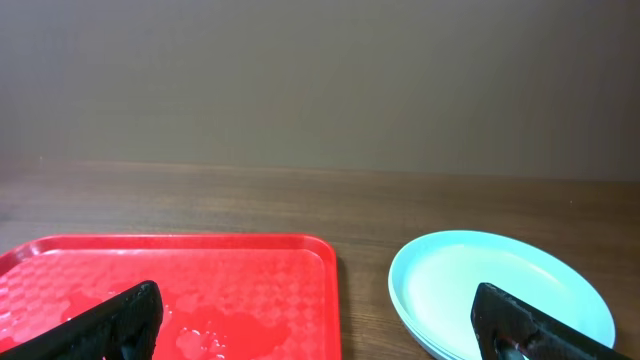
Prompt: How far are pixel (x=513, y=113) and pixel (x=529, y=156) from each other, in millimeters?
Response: roughly 87 mm

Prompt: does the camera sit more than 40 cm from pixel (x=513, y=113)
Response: Yes.

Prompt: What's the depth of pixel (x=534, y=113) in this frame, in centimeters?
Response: It's roughly 54.4 cm from the lens.

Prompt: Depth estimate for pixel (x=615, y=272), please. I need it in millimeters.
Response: Roughly 363 mm from the viewpoint.

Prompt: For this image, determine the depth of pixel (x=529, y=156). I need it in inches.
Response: 22.5 in, roughly.

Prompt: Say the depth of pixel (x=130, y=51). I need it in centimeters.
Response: About 59.8 cm from the camera.

